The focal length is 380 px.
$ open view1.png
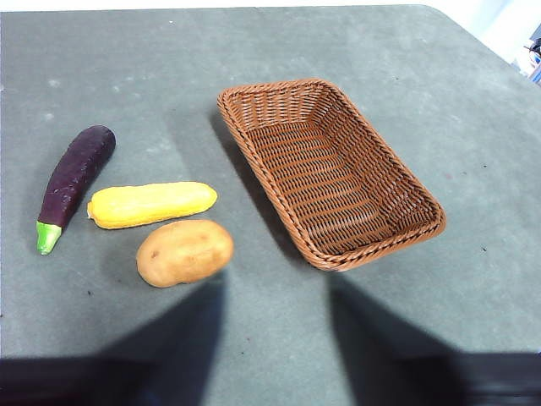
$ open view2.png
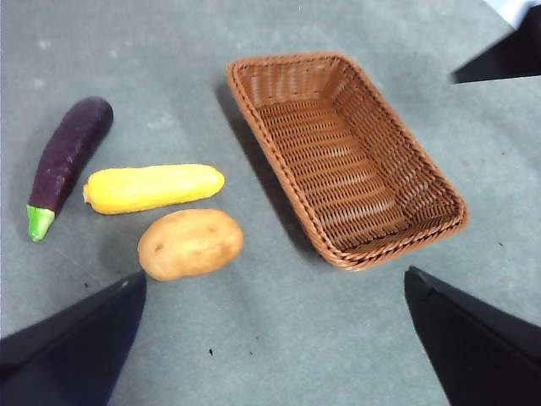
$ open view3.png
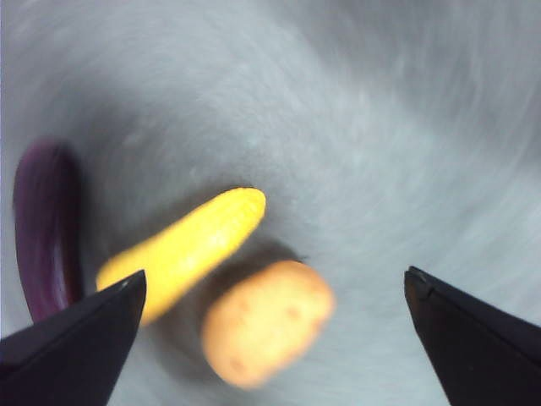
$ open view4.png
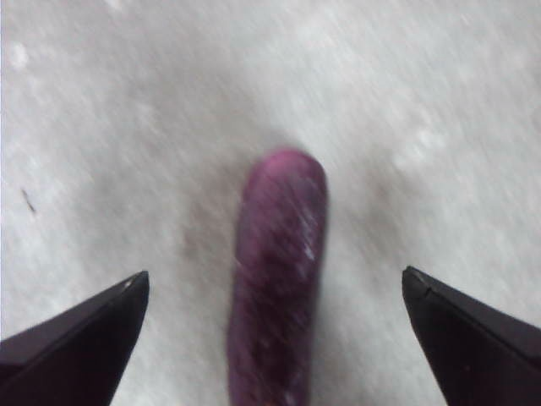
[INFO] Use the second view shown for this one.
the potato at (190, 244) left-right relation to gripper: left
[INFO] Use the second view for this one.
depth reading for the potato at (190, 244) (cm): 32.7
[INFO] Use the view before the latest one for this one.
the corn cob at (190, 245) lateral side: left
